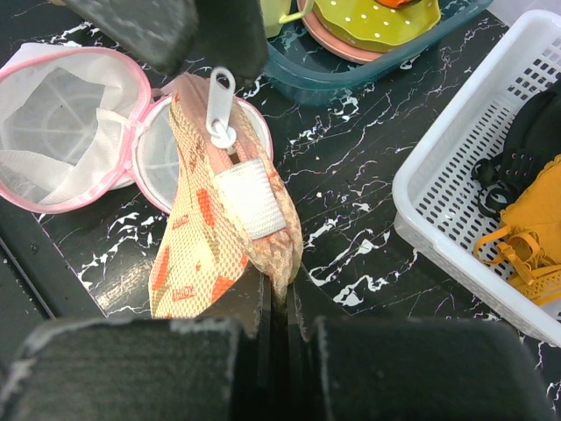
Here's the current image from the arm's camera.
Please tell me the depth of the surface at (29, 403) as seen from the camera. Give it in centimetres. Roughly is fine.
3cm.
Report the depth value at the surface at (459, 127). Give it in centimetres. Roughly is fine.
41cm.
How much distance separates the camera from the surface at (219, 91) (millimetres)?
118mm.
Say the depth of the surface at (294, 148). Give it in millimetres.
422mm.
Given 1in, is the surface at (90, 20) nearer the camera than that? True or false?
False.
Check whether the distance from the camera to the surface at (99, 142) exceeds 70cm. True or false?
False.
